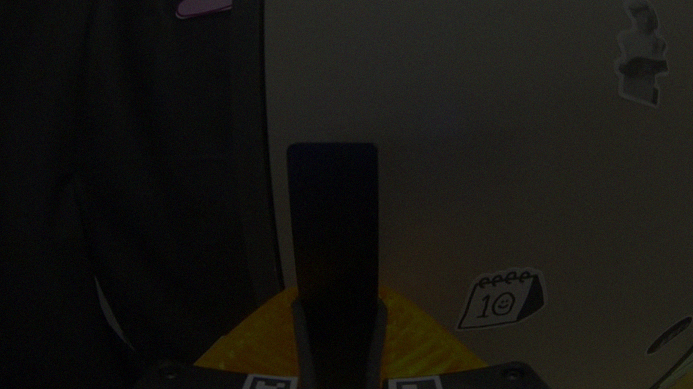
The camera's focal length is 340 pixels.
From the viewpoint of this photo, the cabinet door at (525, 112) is 12 cm away.
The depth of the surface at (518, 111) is 12 cm.
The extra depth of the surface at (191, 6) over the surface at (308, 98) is 56 cm.
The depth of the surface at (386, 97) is 13 cm.
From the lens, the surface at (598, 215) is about 13 cm away.
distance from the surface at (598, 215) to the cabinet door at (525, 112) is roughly 7 cm
